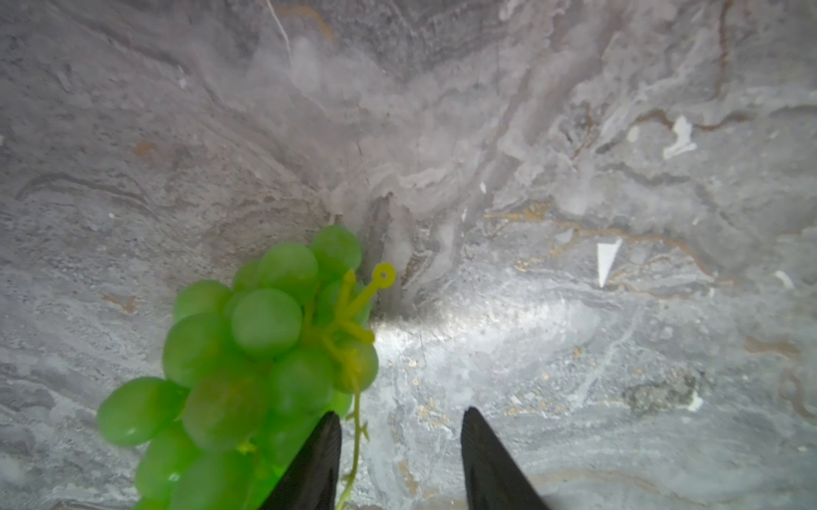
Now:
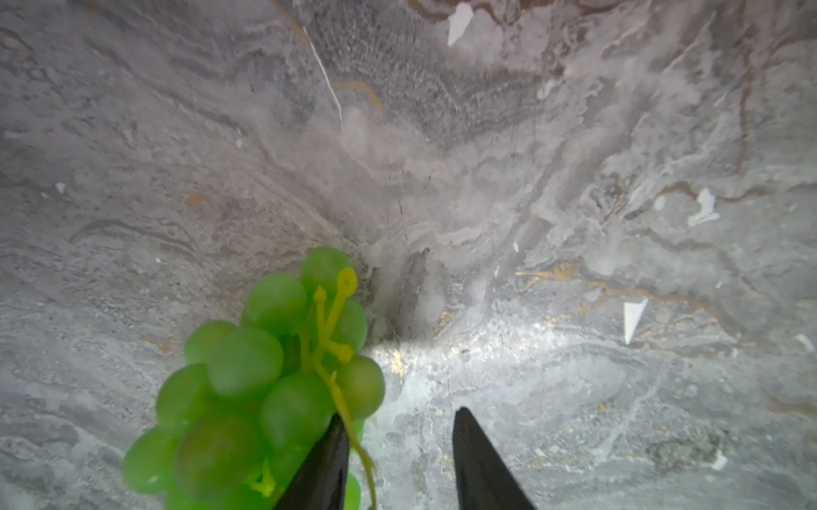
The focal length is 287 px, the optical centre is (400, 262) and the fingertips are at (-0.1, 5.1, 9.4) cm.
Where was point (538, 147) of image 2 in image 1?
[502, 75]
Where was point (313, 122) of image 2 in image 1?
[259, 56]
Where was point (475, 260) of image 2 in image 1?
[441, 203]
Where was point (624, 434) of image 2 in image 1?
[600, 379]
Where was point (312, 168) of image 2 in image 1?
[263, 108]
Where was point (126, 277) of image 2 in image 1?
[80, 235]
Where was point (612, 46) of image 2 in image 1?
out of view
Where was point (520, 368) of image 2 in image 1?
[492, 316]
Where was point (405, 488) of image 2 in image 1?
[383, 439]
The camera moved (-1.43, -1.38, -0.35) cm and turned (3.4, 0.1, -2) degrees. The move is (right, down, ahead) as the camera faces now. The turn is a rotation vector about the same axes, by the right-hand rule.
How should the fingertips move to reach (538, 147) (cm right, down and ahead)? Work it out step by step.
Same point in image 1: (502, 75)
Lens distortion: small
With the camera's turn undone = (502, 75) rotated by (-3.4, -0.1, 2) degrees = (504, 102)
Parallax in y = 102 - 147 = -45 px
Pixels from centre = 102 - 262 = -160 px
Depth = (focal length * move down - pixels from centre * move ahead) / parallax = (287 * (-1.38) - (-160) * (-0.35)) / (-45) = (-396.06 - 56) / (-45) = -452.06 / (-45) = 10.0 cm
Right of the camera ~ 4.8 cm
Down from the camera ~ -3.8 cm
Offset = (right, down, depth) - fingertips = (4.8, -3.8, 10.0) - (-0.1, 5.1, 9.4) = (4.9, -8.9, 0.6) cm
Is that point where the fingertips would close? no
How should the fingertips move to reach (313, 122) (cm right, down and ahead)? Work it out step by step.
Same point in image 1: (259, 56)
Lens distortion: small
With the camera's turn undone = (259, 56) rotated by (-3.4, -0.1, 2) degrees = (271, 76)
Parallax in y = 76 - 122 = -46 px
Pixels from centre = 76 - 262 = -186 px
Depth = (focal length * move down - pixels from centre * move ahead) / parallax = (287 * (-1.38) - (-186) * (-0.35)) / (-46) = (-396.06 - 65.1) / (-46) = -461.16 / (-46) = 10.0 cm
Right of the camera ~ -3.0 cm
Down from the camera ~ -4.6 cm
Offset = (right, down, depth) - fingertips = (-3.0, -4.6, 10.0) - (-0.1, 5.1, 9.4) = (-2.9, -9.7, 0.6) cm
Is that point where the fingertips would close? no
